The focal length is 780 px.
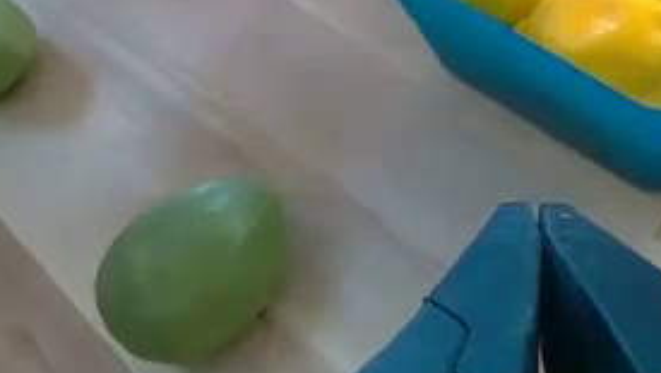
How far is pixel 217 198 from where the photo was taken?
0.809ft

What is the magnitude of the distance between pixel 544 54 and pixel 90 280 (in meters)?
0.18

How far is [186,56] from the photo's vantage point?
0.33 meters

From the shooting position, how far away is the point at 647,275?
0.251 feet

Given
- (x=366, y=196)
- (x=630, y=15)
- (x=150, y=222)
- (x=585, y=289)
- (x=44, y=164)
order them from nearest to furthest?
(x=585, y=289) → (x=630, y=15) → (x=150, y=222) → (x=366, y=196) → (x=44, y=164)

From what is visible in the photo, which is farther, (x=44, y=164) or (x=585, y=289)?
(x=44, y=164)

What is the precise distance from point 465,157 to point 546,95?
5.0cm

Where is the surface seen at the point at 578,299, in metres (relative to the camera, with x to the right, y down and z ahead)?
(0.025, 0.011, 0.077)

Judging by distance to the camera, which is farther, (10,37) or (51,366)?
(10,37)

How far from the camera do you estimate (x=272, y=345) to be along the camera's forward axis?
259 millimetres

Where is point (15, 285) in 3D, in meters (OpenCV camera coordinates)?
(-0.109, 0.033, 0.303)

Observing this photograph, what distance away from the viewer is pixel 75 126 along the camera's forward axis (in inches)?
12.93

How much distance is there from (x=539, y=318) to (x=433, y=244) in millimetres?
182

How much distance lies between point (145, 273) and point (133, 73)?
12.1 centimetres

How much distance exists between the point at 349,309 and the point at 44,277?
115 mm

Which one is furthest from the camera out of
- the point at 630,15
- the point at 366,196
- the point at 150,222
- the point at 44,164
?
the point at 44,164

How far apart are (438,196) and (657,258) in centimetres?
7.4

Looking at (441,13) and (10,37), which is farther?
(10,37)

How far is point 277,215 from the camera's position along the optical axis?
254 mm

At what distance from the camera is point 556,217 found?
0.10m

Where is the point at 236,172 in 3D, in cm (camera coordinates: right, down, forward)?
(-3.2, -0.6, 29.3)

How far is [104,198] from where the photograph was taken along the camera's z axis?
308 millimetres

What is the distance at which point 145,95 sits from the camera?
12.73 inches
